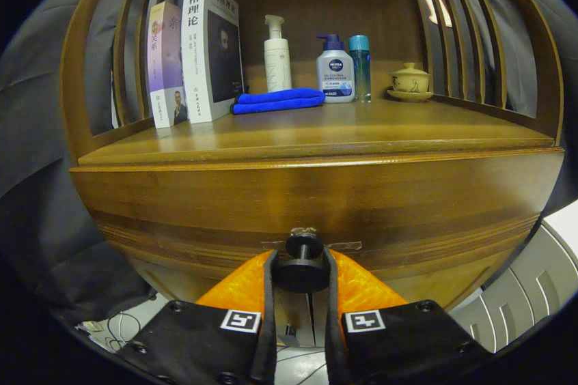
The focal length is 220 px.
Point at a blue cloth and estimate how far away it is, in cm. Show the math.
Location: (278, 100)
Endpoints: (234, 104), (325, 95)
Apparent size = √((325 - 234)² + (104 - 95)²) = 91 px
Actual size ≈ 13.4 cm
Distance = focal length · actual size / apparent size = 220 · 13.4 / 91 = 32.4 cm
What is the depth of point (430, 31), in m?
0.34
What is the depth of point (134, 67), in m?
0.25
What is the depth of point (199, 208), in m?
0.15
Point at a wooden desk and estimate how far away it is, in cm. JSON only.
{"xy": [313, 132], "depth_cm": 16.9}
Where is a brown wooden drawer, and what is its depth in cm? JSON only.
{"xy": [313, 205], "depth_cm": 14.2}
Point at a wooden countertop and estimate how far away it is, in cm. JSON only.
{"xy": [341, 136], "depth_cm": 15.4}
